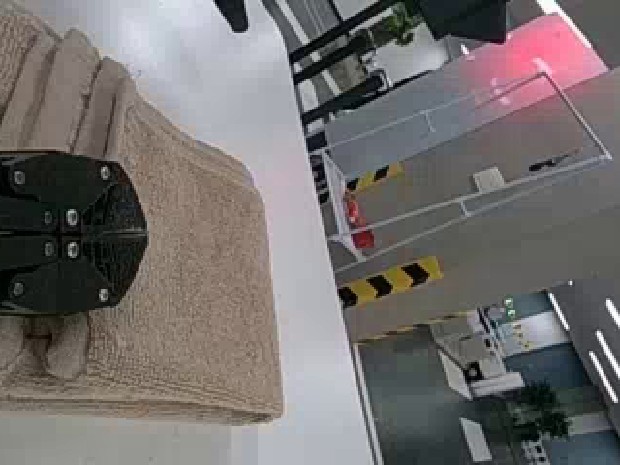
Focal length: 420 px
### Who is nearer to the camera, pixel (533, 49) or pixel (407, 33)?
Pixel (533, 49)

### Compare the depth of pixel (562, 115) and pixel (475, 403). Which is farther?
Pixel (475, 403)

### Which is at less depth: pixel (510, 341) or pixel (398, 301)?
Pixel (398, 301)

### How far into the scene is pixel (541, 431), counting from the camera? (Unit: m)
Approx. 11.77 metres

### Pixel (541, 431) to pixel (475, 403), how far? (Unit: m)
Approx. 5.74 metres

